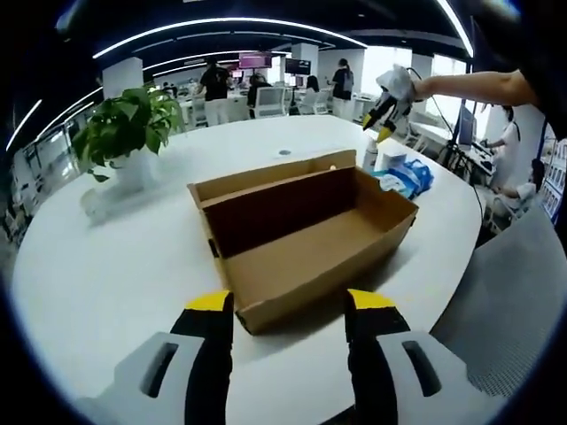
Operator: What depth would a depth sensor at the camera report for the surface at (159,319)?
A: 8.6 centimeters
B: 4.1 centimeters
C: 18.1 centimeters
Robot: C
Operator: Would you say the surface at (267,209) sits under 68 centimeters away from the camera?
A: No
B: Yes
Robot: B
Operator: Estimate how far from the lens the surface at (417,89) is.
A: 16.5 centimeters
B: 29.5 centimeters
Robot: B
Operator: Ranking the surface at (160,160) and the surface at (212,81) by distance from the camera, which comes out farther?
A: the surface at (160,160)
B: the surface at (212,81)
Robot: B
